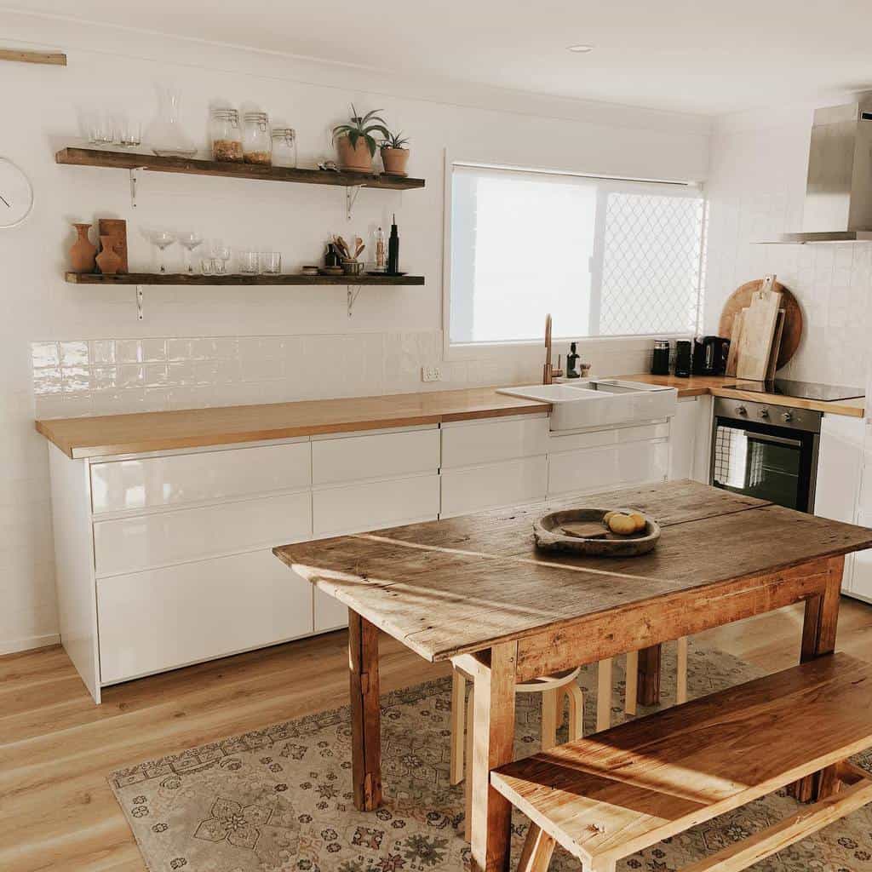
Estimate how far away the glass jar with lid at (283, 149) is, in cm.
398.6
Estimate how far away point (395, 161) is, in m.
4.258
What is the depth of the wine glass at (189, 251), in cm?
387.7
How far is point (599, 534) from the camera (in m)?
2.473
